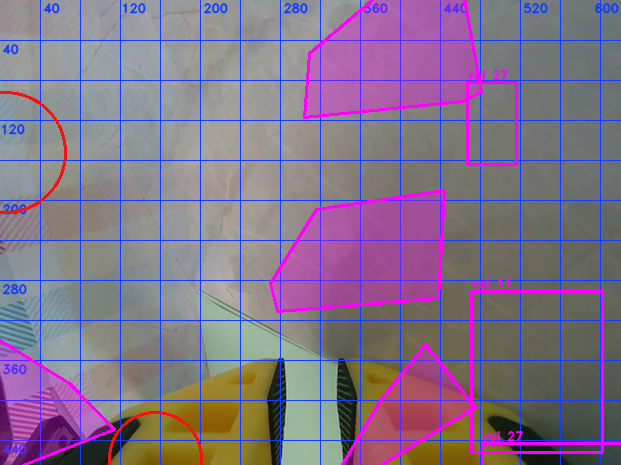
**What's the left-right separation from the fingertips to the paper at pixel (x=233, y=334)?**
1.0 inches left

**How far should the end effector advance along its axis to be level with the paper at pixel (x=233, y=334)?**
1.4 inches

